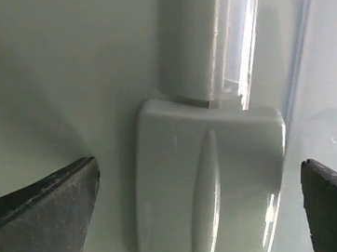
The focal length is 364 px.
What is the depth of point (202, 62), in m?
0.123
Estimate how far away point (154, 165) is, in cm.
13.5
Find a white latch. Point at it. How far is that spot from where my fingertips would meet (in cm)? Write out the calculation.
Where the fingertips would meet: pixel (195, 166), depth ≈ 14.9 cm
White latch: pixel (209, 195), depth ≈ 13.6 cm
Forward = object depth − fingertip depth = 13.6 − 14.9 = -1.3 cm
Right of the fingertips ≈ 0.5 cm
Down from the fingertips ≈ 0.9 cm
Straight-line distance = √(forward² + right² + down²) = √((-1.3)² + 0.5² + 0.9²) = 1.7 cm
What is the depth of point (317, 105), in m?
0.156
